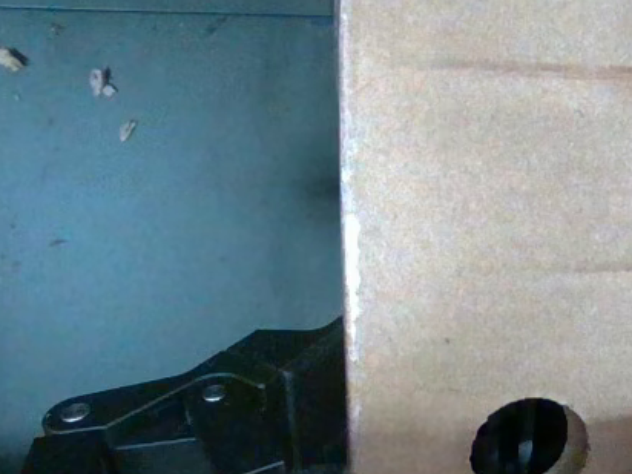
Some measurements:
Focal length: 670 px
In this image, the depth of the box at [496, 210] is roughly 110 mm.
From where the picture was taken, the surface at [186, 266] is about 271 mm away.
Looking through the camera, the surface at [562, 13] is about 105 mm away.
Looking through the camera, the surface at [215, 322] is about 277 mm away.
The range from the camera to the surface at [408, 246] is 112 mm.
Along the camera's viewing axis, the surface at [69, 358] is 279 mm out.
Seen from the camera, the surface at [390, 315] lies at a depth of 114 mm.
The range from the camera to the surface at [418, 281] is 113 mm.
